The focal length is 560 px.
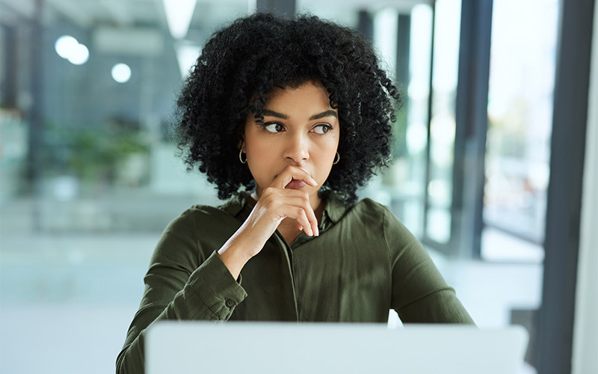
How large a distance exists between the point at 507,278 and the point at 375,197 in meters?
1.04

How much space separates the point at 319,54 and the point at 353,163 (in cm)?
30

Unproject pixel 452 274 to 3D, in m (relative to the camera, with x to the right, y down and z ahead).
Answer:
(0.93, 0.53, 3.39)

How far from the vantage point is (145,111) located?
319 cm

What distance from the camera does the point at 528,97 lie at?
3.32 metres

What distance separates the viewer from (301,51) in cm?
120

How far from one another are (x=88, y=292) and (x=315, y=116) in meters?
2.46

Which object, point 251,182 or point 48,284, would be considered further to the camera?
point 48,284

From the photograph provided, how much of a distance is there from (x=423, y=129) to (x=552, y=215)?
92 centimetres

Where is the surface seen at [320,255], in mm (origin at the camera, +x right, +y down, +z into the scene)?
(48, 154, 1258)

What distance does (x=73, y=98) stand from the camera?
3131 millimetres

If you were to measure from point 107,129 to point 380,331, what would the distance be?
9.25 feet

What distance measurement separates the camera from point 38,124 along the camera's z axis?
3.13 metres

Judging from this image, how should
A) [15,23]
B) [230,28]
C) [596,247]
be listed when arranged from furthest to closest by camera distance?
[15,23] → [596,247] → [230,28]

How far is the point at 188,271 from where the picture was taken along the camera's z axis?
4.01ft

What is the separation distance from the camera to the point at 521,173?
11.2ft

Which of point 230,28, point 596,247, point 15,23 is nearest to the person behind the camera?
point 230,28

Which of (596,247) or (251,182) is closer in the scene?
(251,182)

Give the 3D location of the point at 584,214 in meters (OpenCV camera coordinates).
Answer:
(1.33, 0.13, 2.59)

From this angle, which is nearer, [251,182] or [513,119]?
[251,182]

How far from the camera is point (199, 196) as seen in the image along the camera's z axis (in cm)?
324

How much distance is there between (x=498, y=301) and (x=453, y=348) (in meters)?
3.01

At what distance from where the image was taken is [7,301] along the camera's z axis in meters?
3.04
